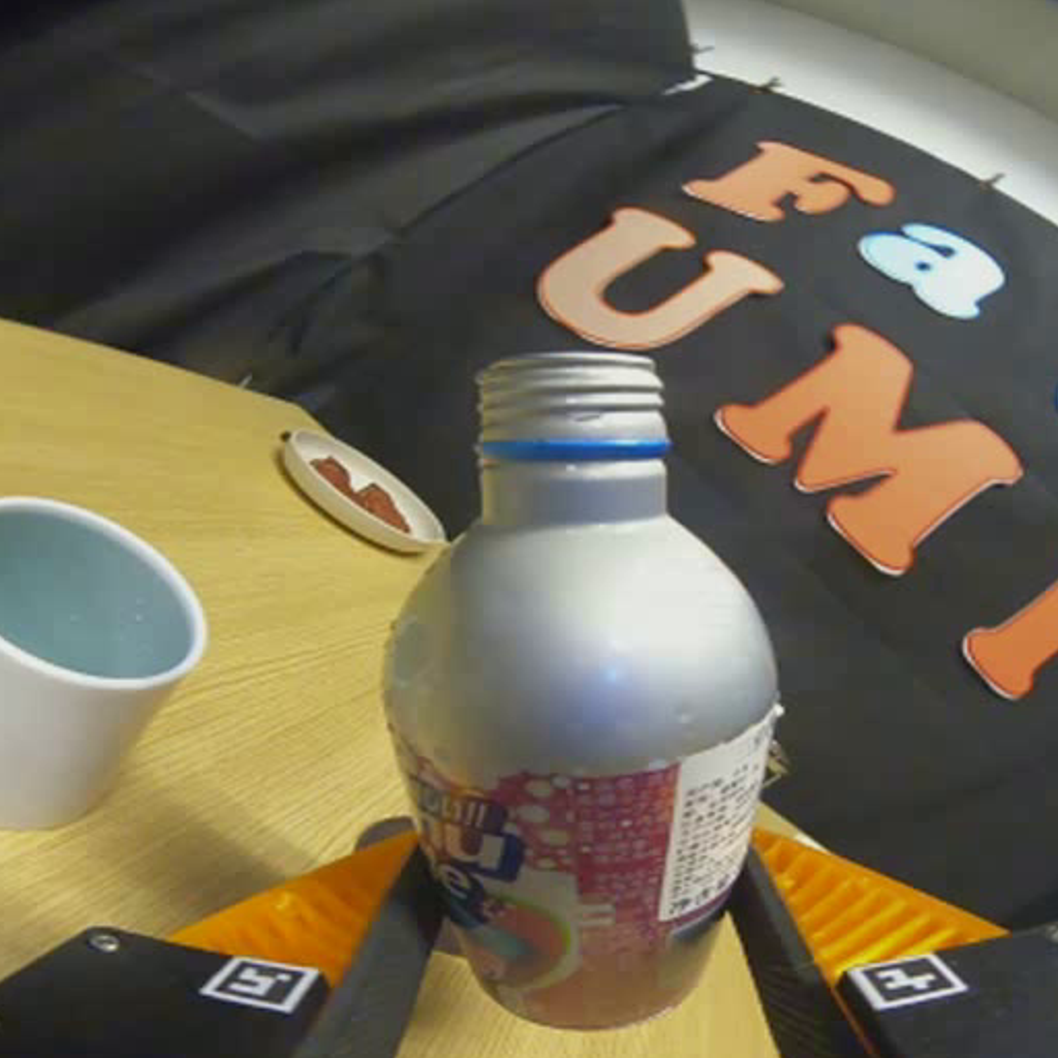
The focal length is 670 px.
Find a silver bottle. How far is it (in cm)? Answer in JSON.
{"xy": [581, 674], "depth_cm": 8.8}
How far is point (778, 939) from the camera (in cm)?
9.5
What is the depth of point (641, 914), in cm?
10.3
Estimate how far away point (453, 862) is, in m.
0.105
